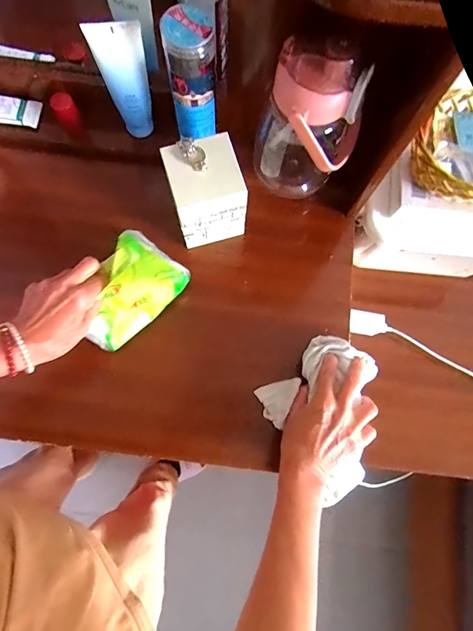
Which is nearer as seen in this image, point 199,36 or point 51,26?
point 199,36

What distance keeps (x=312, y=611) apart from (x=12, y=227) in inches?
21.63

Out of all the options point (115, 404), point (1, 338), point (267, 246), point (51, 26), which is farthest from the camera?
point (51, 26)

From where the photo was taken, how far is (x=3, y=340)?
13.48 inches

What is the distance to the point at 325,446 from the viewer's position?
0.384 m

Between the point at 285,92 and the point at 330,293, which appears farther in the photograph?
the point at 330,293

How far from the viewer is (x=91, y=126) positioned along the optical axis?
1.722ft

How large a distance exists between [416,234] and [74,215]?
0.489 m

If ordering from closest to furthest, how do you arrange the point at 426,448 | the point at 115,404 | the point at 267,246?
the point at 115,404 < the point at 267,246 < the point at 426,448

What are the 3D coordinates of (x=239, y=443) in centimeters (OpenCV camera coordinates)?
(0.4, 15.8, 44.6)

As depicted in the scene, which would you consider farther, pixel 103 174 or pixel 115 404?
pixel 103 174

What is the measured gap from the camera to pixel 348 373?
42.6cm

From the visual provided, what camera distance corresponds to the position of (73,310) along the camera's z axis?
1.210 ft

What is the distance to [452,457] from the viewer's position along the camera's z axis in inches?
23.01

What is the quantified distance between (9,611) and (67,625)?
0.058m

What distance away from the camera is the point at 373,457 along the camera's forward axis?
0.598 meters

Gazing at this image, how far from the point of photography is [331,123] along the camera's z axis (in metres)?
0.381

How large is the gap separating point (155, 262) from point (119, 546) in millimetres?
346

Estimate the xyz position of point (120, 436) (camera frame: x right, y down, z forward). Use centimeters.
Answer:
(-14.3, 15.0, 44.6)

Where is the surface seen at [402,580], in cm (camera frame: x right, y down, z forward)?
(47.3, 75.5, 103.5)

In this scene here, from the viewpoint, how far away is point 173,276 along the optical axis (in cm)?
41.8

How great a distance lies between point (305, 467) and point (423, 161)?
373 millimetres

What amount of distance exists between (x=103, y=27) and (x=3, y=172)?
26.7 centimetres
